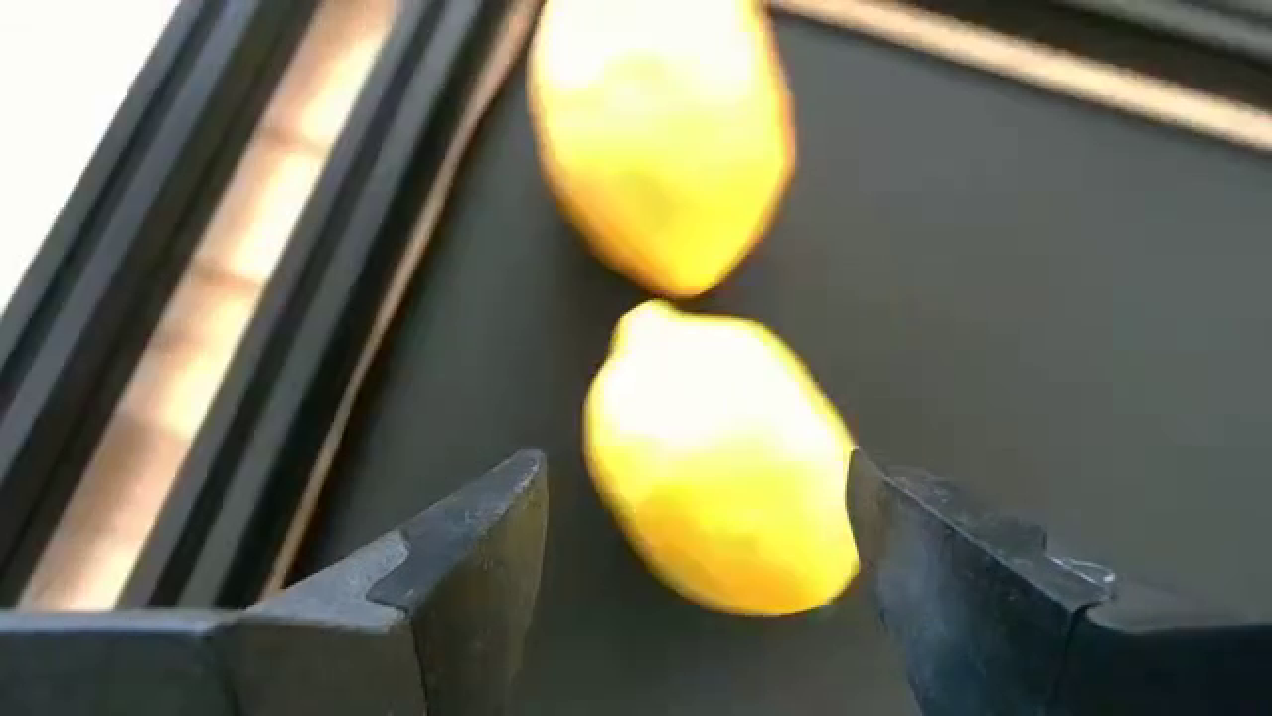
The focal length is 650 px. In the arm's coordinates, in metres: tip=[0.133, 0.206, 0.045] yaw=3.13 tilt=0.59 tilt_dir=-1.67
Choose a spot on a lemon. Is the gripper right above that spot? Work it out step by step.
Lemon: at (720, 484)
Going straight down, the gripper lands at: (690, 481)
Gap right in the image: about 0.006 m
Gap up in the image: about 0.000 m
Image right, in the arm's axes = (cos(yaw), sin(yaw)) = (cos(3.13), sin(3.13)) = (-1.000, 0.012)
Image up, in the arm's axes = (-sin(yaw), cos(yaw)) = (-0.012, -1.000)
Move = gap right * image right + gap up * image up = 0.006 * (-1.000, 0.012) + 0.000 * (-0.012, -1.000) = (-0.006, 0.000) m
Goal = tip + move = (0.133, 0.206) + (-0.006, 0.000) = (0.127, 0.206) m
Length of the move = sqrt((-0.006)^2 + 0.000^2) = 0.006 m
Lined up (within 0.02 m)? 0.006 < 0.02, so yes
